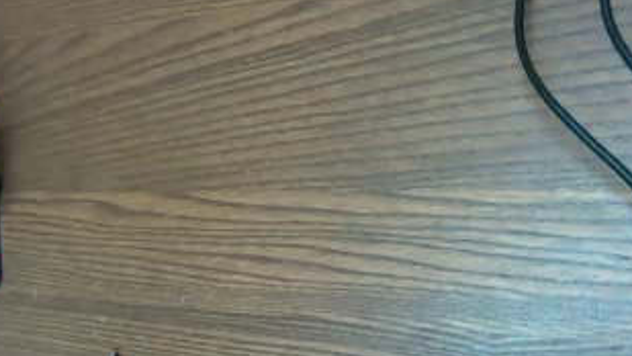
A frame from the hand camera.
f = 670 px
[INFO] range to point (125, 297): 427 mm
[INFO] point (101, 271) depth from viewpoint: 441 mm
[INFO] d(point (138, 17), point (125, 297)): 196 mm
